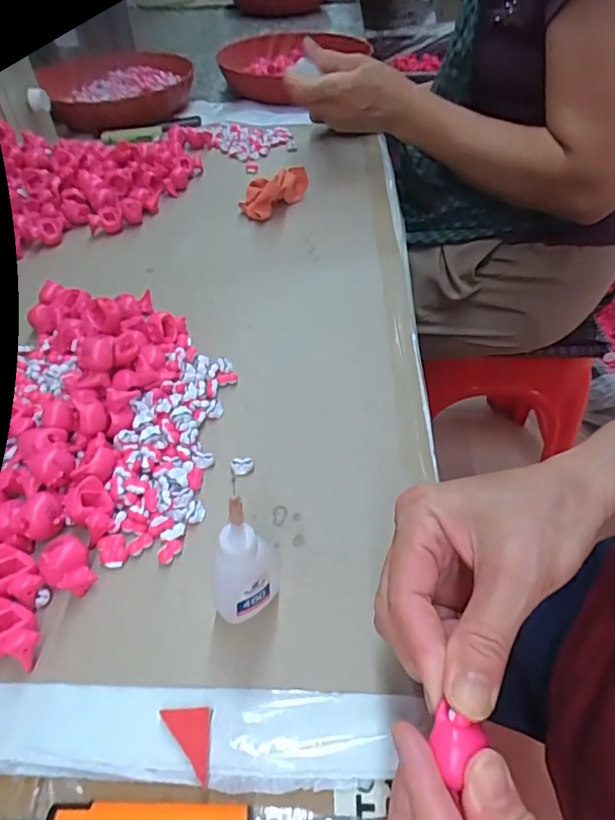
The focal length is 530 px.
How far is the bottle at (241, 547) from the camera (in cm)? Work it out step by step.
Opposite edges: (232, 472), (232, 623)
Actual span ≈ 7.3 cm
Span in the image = 623 - 472 = 151 px
Depth = focal length * actual span / span in the image = 530 * 7.3 / 151 = 25.6 cm
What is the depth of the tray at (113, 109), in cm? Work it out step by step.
Opposite edges: (50, 102), (194, 75)
Actual span ≈ 21.8 cm
Span in the image = sqrt((194 - 50)^2 + (102 - 75)^2) = 147 px
Depth = focal length * actual span / span in the image = 530 * 21.8 / 147 = 78.6 cm
